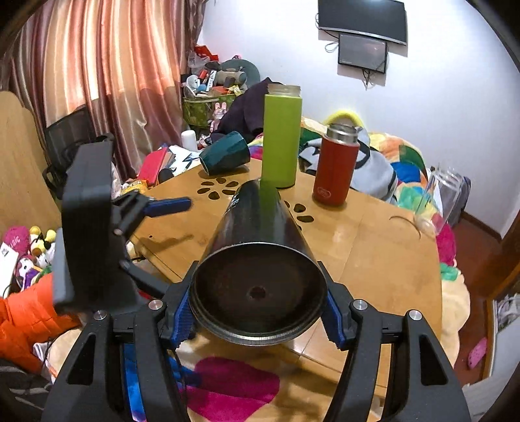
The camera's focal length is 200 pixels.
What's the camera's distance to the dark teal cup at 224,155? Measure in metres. About 0.367 m
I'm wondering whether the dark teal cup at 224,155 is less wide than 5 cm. Nope
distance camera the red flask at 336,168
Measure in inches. About 10.8 in
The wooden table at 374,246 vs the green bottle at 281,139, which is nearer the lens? The wooden table
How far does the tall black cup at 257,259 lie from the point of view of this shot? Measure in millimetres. About 94 mm
